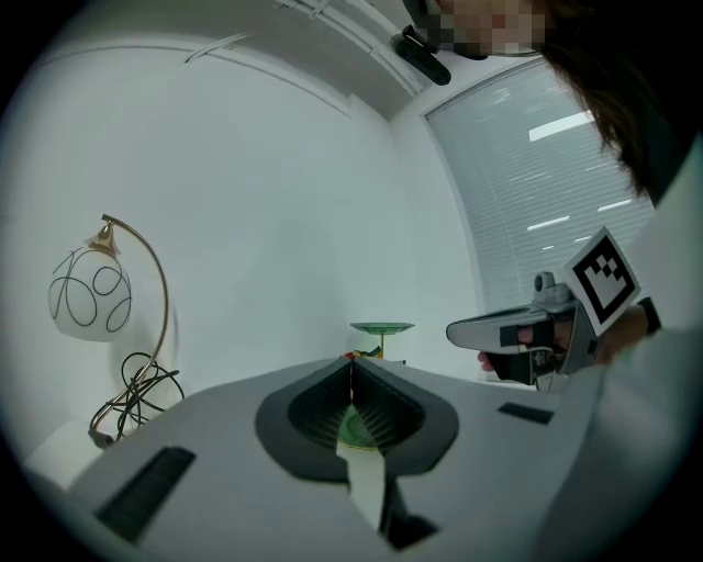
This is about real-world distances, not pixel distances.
* **Euclidean the spot at (389, 352)–the spot at (377, 225):** 53 centimetres
* **far object the spot at (454, 261) vs the spot at (453, 333):** The spot at (454, 261)
* **the spot at (372, 205) z distance from camera:** 70 centimetres
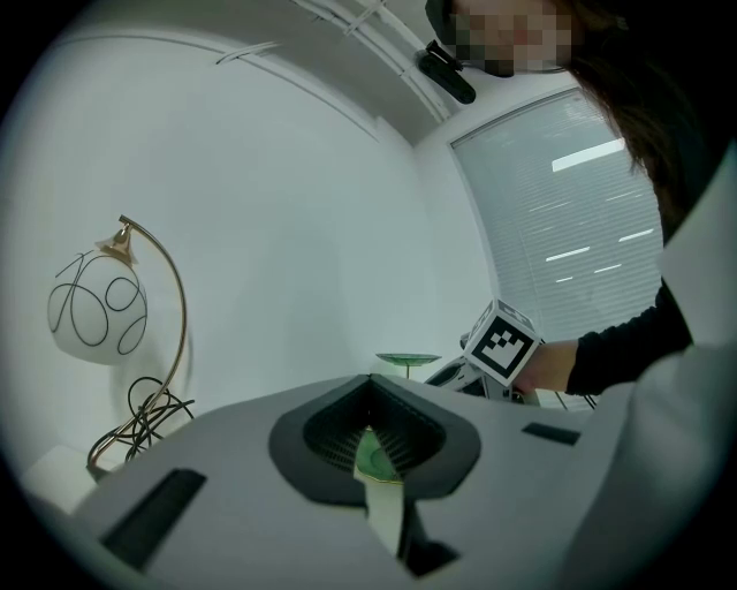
* **Euclidean the spot at (251, 365)–the spot at (296, 183):** 48 centimetres
* **far object the spot at (293, 332) vs the spot at (251, 365):** The spot at (293, 332)
* **the spot at (327, 190) z distance from camera:** 51 centimetres
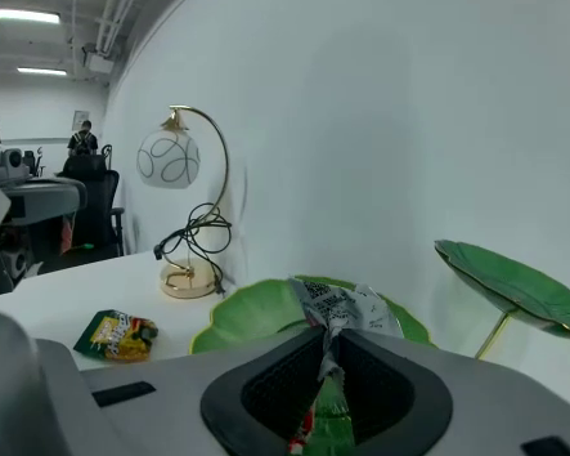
* **Euclidean the spot at (408, 205)–the spot at (275, 186):** 25 centimetres
* **far object the spot at (403, 312) vs the spot at (408, 205):** The spot at (408, 205)
* **the spot at (411, 259) z distance from camera:** 24 centimetres
